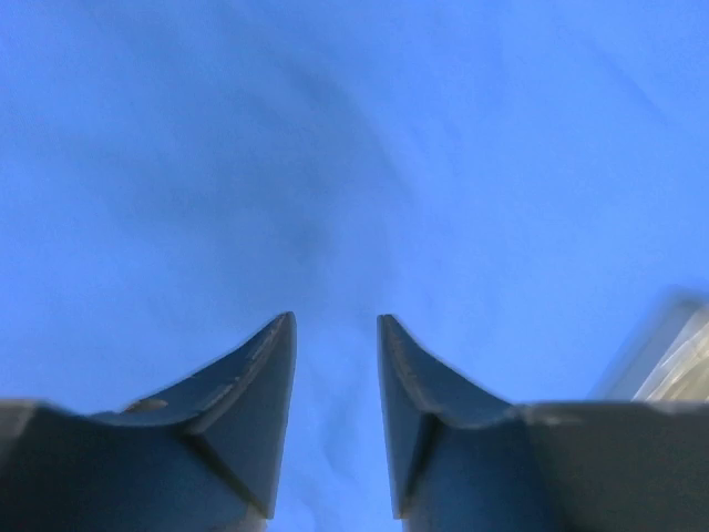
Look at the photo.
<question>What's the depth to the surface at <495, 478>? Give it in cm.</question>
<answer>Roughly 3.9 cm.</answer>
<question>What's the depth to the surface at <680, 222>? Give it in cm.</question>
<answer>Roughly 29.1 cm.</answer>
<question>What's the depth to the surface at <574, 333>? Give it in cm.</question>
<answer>Roughly 30.6 cm.</answer>
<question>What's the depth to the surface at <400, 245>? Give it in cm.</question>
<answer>Roughly 23.3 cm.</answer>
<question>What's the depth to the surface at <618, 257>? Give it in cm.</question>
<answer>Roughly 28.8 cm.</answer>
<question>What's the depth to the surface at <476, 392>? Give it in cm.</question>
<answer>Roughly 8.1 cm.</answer>
